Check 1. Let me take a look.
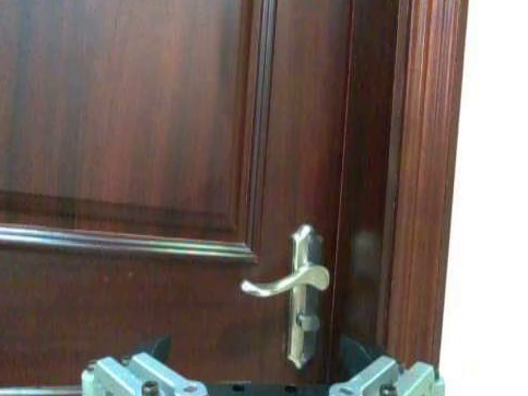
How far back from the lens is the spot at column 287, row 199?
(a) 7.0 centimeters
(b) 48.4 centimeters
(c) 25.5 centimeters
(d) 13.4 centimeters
b
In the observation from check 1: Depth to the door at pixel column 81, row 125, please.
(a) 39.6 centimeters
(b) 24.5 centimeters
a
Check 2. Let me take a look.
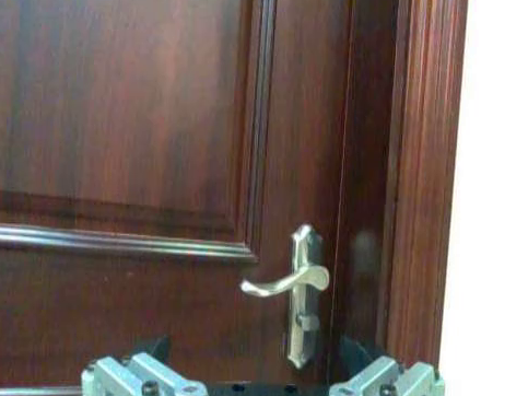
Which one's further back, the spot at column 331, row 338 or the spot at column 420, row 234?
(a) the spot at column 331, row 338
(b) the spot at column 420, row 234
a
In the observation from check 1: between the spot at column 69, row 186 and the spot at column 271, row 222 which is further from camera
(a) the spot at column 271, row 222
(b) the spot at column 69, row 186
a
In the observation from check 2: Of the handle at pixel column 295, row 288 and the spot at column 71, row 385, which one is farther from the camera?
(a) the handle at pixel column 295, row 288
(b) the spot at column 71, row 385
a
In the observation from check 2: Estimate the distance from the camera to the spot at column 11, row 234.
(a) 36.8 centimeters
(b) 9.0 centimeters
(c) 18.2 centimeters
a
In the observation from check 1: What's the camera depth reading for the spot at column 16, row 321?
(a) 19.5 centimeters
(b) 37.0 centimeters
b
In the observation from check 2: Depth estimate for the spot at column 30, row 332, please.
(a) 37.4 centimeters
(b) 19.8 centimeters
a
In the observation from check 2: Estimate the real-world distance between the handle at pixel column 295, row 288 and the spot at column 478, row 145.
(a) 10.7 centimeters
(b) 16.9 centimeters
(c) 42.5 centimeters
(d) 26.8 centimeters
d
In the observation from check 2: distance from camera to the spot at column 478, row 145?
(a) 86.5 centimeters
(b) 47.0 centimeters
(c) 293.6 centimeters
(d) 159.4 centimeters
b
